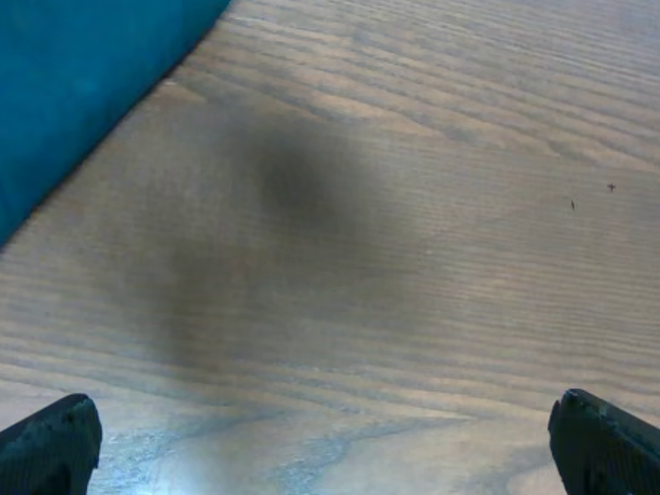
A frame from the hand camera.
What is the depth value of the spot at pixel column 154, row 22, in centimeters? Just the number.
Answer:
27.6
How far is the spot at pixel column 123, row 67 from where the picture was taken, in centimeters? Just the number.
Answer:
26.6
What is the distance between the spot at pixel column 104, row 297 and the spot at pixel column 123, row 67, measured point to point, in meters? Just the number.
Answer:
0.128
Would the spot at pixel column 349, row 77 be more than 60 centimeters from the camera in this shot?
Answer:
no
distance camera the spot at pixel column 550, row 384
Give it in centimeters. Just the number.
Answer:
29.1
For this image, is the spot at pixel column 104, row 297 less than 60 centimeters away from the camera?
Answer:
yes
